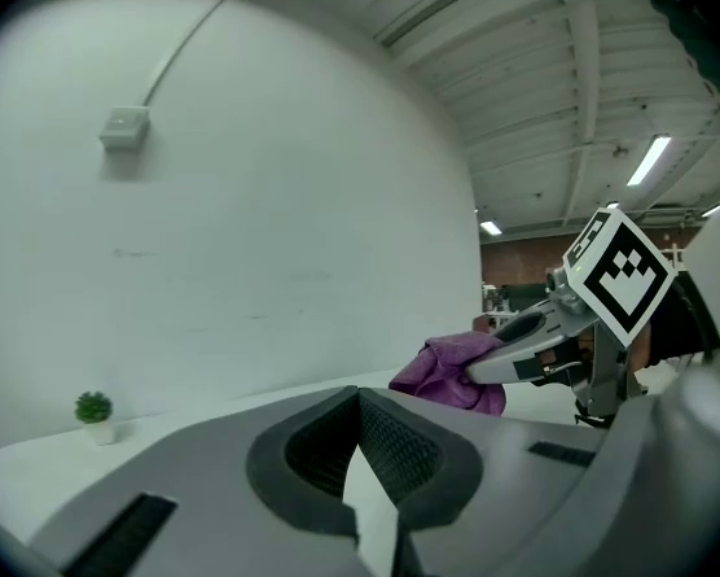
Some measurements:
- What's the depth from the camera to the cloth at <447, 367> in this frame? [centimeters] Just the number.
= 16.8
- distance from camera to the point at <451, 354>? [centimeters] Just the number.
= 16.4
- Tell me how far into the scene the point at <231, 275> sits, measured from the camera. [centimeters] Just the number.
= 35.9
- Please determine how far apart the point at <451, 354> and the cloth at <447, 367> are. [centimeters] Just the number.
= 1.5
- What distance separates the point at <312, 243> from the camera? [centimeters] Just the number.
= 49.0
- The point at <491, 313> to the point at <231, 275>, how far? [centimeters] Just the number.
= 374.3
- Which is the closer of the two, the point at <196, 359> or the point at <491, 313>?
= point at <196, 359>
